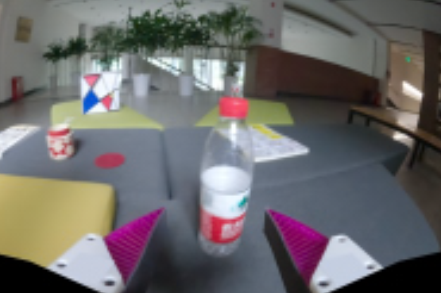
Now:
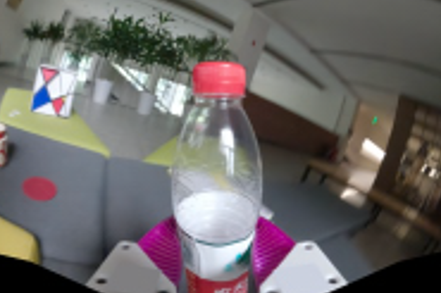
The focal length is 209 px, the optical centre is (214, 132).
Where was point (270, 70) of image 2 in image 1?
[297, 26]
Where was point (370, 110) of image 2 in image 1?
[401, 50]
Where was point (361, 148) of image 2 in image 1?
[401, 89]
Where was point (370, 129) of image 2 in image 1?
[406, 69]
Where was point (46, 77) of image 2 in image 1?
[90, 82]
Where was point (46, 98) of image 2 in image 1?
[95, 100]
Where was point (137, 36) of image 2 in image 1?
[160, 27]
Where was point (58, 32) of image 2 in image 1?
[80, 45]
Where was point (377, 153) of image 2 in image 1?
[417, 93]
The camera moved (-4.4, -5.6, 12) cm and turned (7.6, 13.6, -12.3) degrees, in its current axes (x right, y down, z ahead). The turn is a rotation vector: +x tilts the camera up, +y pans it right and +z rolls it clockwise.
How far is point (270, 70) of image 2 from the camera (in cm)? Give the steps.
Same point in image 1: (297, 26)
Lens distortion: too large to triangulate
Depth by eye ~ 855.4 cm
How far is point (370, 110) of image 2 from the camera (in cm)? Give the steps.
Same point in image 1: (401, 50)
Lens distortion: too large to triangulate
Depth by eye ~ 683.4 cm
